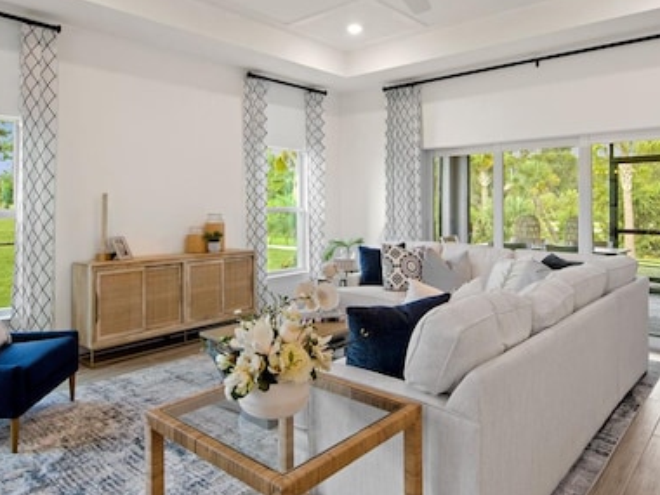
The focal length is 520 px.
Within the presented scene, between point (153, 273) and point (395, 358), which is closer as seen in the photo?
point (395, 358)

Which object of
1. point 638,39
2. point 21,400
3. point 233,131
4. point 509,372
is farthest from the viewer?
point 233,131

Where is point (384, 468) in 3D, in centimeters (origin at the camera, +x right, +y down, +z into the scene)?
(19, 79, 194)

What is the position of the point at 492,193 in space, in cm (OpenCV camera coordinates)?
(177, -61, 574)

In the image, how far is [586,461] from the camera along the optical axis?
8.90 feet

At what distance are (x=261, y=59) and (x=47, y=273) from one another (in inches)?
111

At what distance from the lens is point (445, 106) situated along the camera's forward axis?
583 centimetres

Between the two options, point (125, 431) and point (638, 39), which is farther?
point (638, 39)

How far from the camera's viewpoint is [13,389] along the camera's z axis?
8.55ft

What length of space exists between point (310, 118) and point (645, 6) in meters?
3.56

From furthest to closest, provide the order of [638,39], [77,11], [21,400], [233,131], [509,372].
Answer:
1. [233,131]
2. [638,39]
3. [77,11]
4. [21,400]
5. [509,372]

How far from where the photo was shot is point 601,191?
5.00 m

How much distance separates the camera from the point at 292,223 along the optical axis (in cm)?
650

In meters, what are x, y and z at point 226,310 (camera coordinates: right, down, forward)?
(-1.02, 0.60, 5.08)

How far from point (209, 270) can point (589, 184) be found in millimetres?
3729

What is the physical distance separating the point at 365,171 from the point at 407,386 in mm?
4867

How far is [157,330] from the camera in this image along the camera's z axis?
450 centimetres

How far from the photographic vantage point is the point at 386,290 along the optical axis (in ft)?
16.1

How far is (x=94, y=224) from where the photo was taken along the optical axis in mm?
4411

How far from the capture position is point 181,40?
178 inches

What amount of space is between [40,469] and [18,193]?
2328mm

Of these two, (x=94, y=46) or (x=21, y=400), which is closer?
(x=21, y=400)

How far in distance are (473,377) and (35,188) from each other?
3.62 metres
